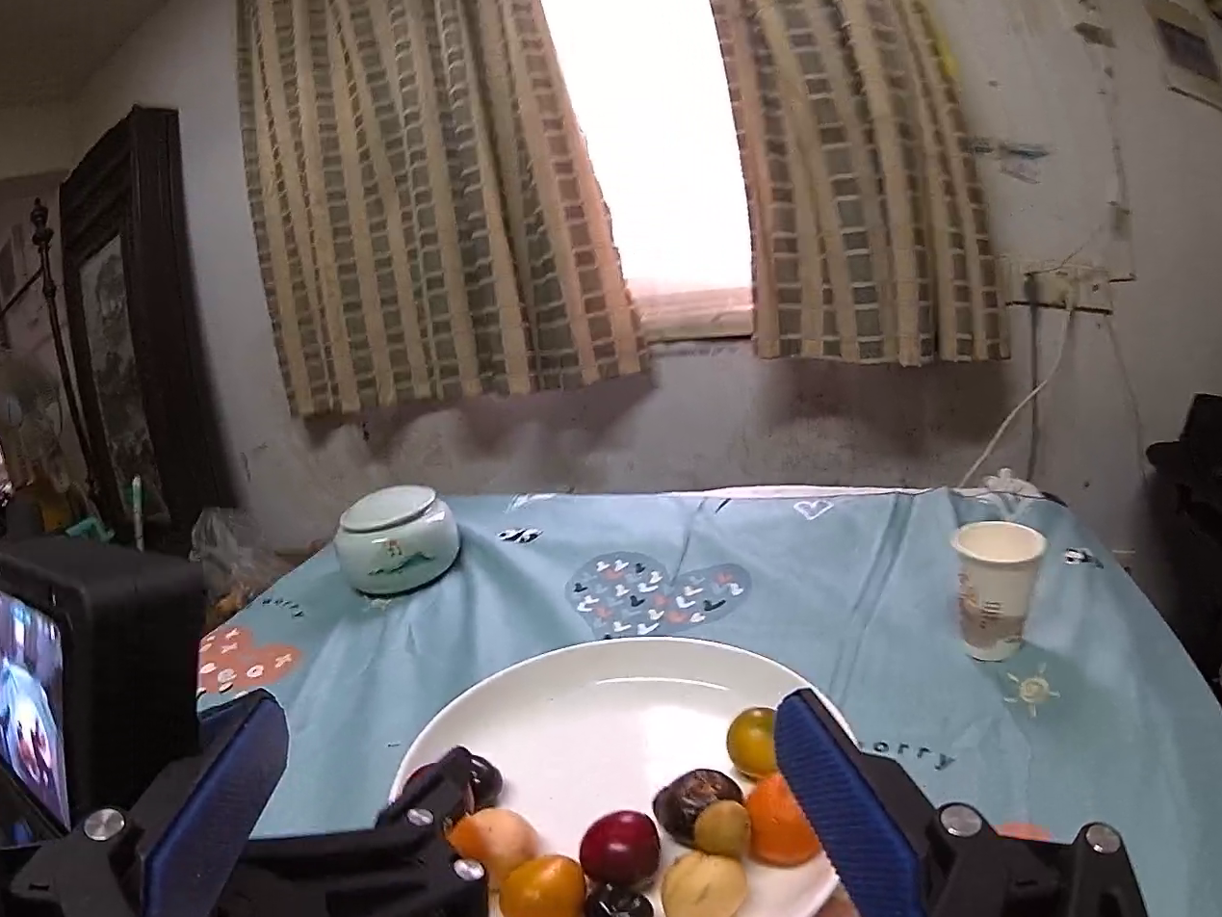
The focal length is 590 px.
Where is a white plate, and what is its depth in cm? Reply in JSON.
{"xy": [610, 710], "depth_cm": 38.2}
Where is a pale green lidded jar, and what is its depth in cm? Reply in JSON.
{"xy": [398, 543], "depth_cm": 59.2}
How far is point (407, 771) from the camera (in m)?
0.32
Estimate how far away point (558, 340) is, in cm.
104.2
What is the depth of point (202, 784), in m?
0.07
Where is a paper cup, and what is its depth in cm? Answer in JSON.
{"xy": [995, 589], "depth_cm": 30.7}
